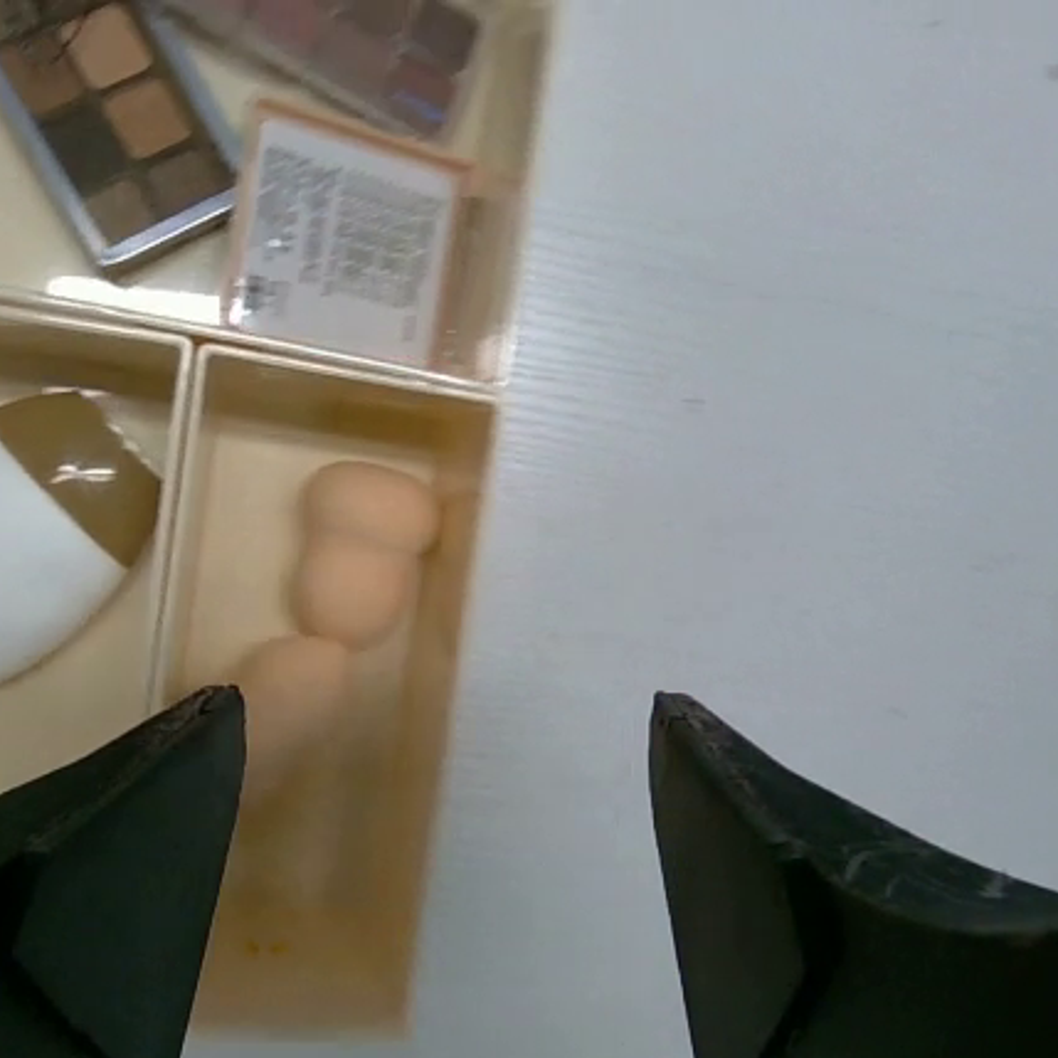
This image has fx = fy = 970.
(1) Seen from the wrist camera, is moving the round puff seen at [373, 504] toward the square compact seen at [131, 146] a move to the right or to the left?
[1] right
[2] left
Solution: [2] left
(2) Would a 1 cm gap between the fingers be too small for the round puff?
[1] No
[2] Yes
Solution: [2] Yes
